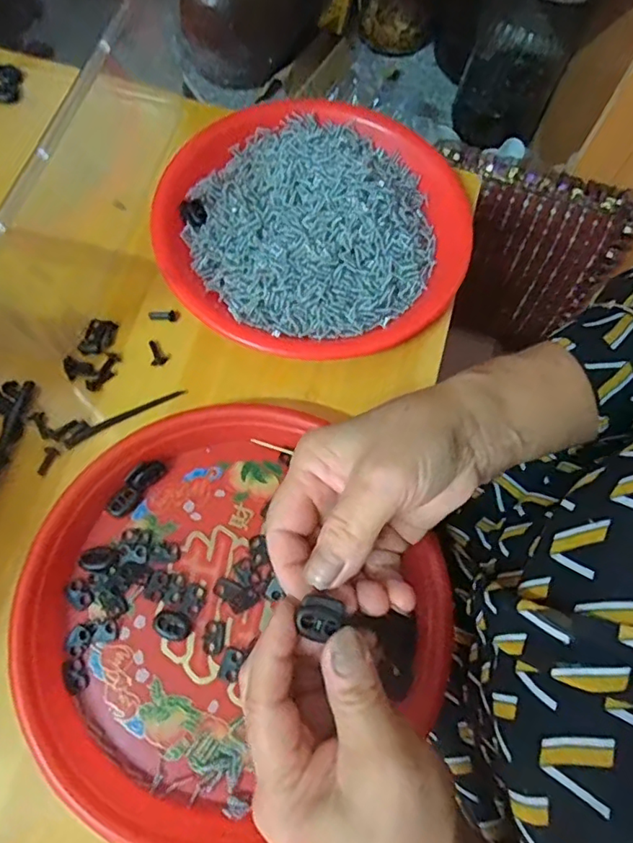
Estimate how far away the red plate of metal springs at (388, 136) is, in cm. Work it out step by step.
Edges: (150, 229), (473, 229)
True size across the view ≈ 23.8 cm
Apparent size = 473 - 150 = 323 px
Focal length ≈ 560 px
Depth = focal length · true size / apparent size = 560 · 23.8 / 323 = 41.3 cm
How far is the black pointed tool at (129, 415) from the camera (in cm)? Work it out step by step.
Edges: (64, 445), (179, 390)
True size across the view ≈ 8.5 cm
Apparent size = √((179 - 64)² + (445 - 390)²) = 127 px
Depth = focal length · true size / apparent size = 560 · 8.5 / 127 = 37.5 cm
